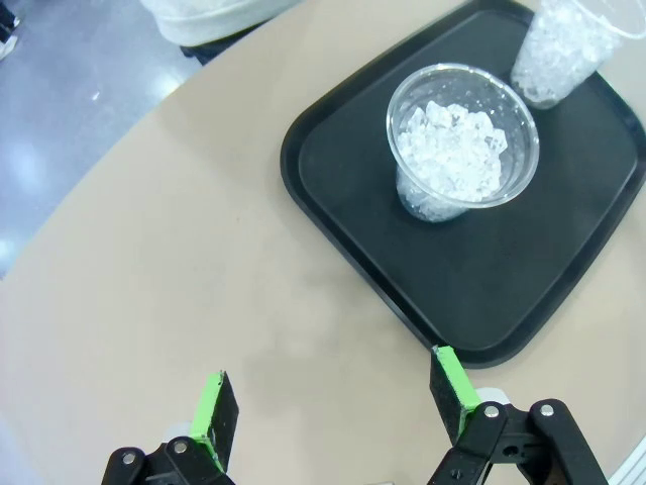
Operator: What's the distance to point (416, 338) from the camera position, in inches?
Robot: 10.9 in
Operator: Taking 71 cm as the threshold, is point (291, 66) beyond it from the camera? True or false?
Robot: False
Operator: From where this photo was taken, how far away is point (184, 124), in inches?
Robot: 13.0 in
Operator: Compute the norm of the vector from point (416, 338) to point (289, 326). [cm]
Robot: 10.2 cm
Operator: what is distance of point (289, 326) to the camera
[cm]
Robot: 28.8 cm
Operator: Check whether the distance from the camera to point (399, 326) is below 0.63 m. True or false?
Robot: True
